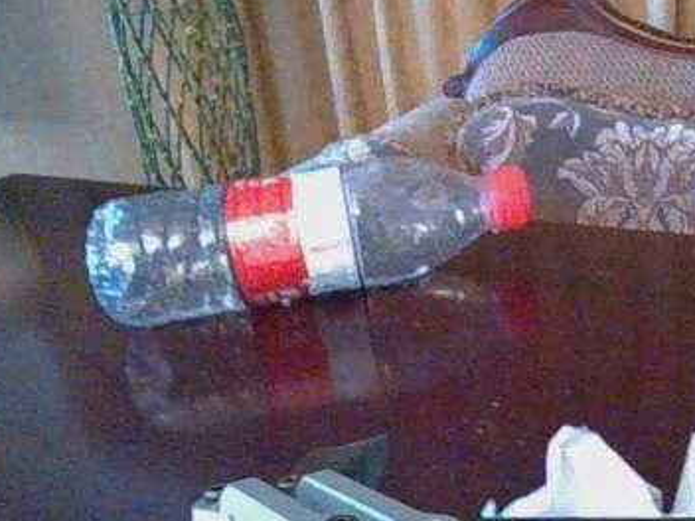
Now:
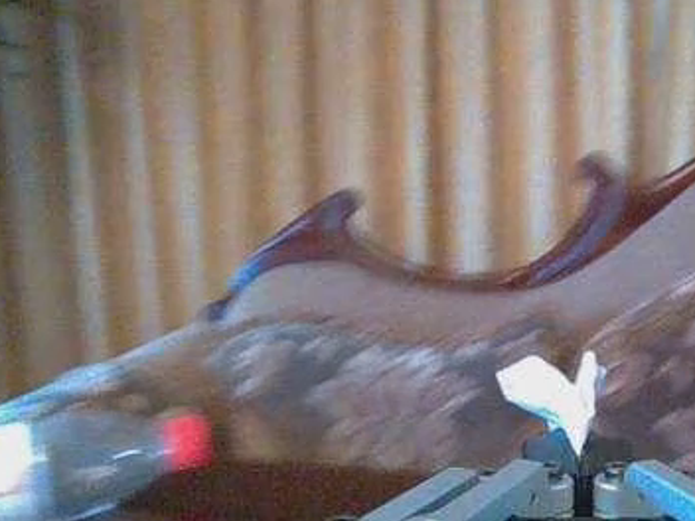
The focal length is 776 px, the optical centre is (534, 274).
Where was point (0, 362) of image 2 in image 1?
[264, 141]
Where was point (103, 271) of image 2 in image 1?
[344, 51]
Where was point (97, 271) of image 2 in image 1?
[338, 51]
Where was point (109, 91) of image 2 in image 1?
out of view
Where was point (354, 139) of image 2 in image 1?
out of view
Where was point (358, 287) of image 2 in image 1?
[602, 57]
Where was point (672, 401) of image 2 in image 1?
out of view
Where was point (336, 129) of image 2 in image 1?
out of view
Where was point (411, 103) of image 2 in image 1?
out of view
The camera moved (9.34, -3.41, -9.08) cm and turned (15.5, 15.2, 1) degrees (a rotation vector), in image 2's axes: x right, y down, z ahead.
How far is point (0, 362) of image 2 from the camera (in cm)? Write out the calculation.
Match in image 1: (264, 141)
Lens distortion: small
With the camera's turn undone = (264, 141) rotated by (-15.5, -15.2, -1) degrees = (5, 357)
Shift in x = 5 - 0 = 5 px, too small to triangulate
Depth by eye: about 247.5 cm
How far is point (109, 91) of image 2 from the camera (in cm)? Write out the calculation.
Match in image 1: out of view, so can't triangulate
Depth by eye: about 229.9 cm
